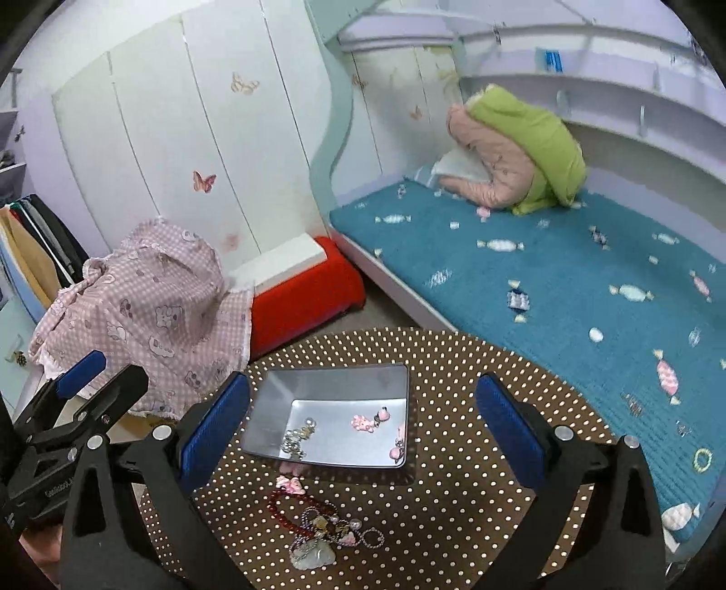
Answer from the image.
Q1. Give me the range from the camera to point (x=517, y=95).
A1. 1078 mm.

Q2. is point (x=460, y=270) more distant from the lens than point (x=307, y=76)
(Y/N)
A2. N.

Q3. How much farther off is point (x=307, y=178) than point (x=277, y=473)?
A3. Depth difference is 1091 mm.

